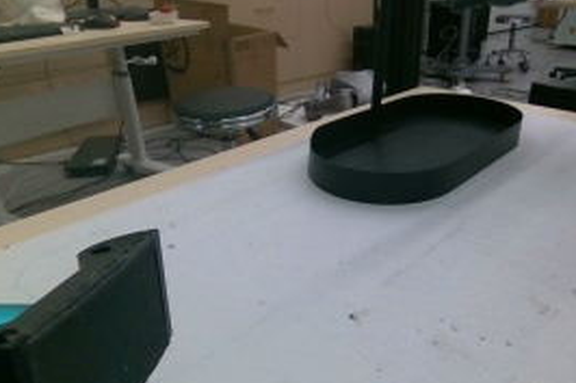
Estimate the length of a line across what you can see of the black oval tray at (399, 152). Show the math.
Real size ≈ 21.8 cm
Edges: (310, 148), (512, 148)
Size in pixels = 512 − 310 = 202 px
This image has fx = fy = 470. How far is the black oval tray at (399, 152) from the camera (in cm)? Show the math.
Depth = focal length × real size ÷ size in pixels = 470 × 21.8 ÷ 202 = 50.7 cm
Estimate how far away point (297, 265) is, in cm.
32.8
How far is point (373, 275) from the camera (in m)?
0.317
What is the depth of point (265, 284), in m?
0.308
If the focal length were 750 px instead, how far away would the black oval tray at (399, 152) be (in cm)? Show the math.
Depth = focal length × real size ÷ size in pixels = 750 × 21.8 ÷ 202 = 80.9 cm
